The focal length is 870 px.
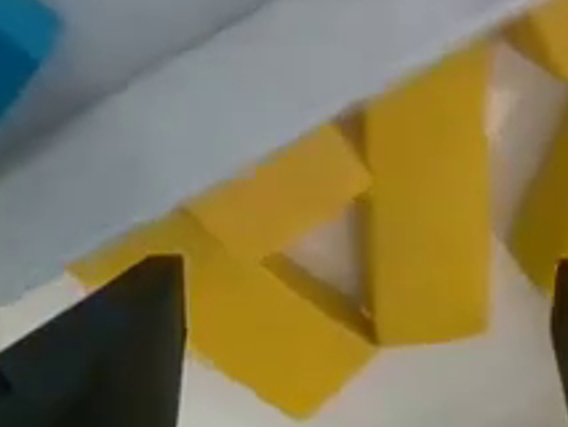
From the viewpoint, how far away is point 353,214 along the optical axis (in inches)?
7.37

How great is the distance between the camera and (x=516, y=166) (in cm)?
18.8

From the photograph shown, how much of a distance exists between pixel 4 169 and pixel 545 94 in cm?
11.3

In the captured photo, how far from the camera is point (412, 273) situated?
174 mm

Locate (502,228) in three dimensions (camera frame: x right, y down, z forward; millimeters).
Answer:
(49, 3, 195)

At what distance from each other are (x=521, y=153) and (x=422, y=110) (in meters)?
0.039

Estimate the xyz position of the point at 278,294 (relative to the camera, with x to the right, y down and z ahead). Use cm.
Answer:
(-0.1, 1.6, 17.6)

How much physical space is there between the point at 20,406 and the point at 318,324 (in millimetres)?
115

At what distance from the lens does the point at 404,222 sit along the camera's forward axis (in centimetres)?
16.8

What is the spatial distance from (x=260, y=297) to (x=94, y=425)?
0.103 metres

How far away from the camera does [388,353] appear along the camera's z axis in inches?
8.23

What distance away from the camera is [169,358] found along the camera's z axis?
0.312ft

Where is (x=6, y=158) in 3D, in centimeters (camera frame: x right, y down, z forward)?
(-5.7, -1.1, 17.8)

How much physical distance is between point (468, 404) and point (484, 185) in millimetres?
75

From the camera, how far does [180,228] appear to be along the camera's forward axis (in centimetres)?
16.6

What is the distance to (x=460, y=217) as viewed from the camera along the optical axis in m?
0.168

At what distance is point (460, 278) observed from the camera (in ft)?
0.574

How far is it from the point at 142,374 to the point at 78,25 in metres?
0.102
